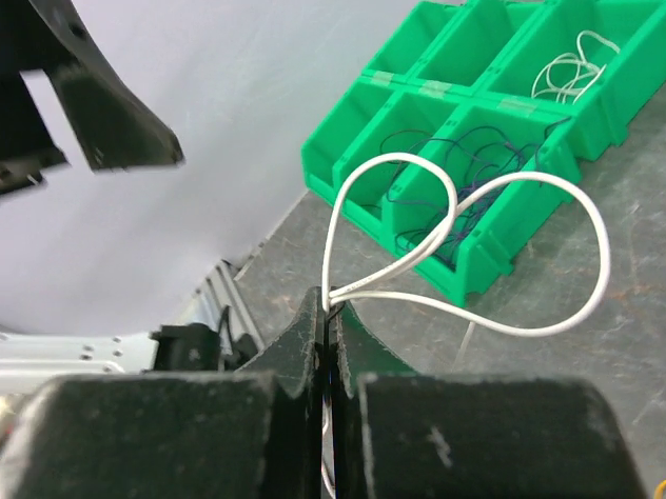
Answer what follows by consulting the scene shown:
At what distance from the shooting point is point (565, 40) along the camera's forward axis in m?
0.430

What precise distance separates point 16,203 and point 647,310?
2.498 feet

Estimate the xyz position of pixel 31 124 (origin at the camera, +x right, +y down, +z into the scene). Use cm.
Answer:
(-15.3, -6.3, 20.6)

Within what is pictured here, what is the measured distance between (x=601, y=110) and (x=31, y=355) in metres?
0.575

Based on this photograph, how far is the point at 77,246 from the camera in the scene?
0.655 m

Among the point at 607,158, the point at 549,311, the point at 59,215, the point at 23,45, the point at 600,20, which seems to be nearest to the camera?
the point at 23,45

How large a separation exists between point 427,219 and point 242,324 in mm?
335

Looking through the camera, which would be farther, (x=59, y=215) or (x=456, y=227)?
(x=59, y=215)

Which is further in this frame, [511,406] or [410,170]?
[410,170]

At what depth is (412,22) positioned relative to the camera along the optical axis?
1.975ft

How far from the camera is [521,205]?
0.352 metres

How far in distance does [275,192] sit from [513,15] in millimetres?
458

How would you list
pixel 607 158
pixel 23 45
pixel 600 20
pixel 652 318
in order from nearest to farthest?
pixel 23 45 < pixel 652 318 < pixel 607 158 < pixel 600 20

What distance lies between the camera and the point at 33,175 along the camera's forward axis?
20.4cm

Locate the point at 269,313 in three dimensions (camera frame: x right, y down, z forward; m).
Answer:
(-0.093, 0.093, 0.604)

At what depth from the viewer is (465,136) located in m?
0.428

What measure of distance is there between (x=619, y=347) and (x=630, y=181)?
0.496 ft

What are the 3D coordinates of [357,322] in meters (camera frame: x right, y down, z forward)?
(0.007, 0.019, 0.110)

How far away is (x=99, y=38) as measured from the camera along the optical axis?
0.546 metres

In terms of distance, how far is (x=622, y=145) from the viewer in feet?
1.242

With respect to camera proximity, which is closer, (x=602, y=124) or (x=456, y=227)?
(x=602, y=124)

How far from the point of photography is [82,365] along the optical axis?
0.403 metres

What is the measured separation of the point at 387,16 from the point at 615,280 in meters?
0.584
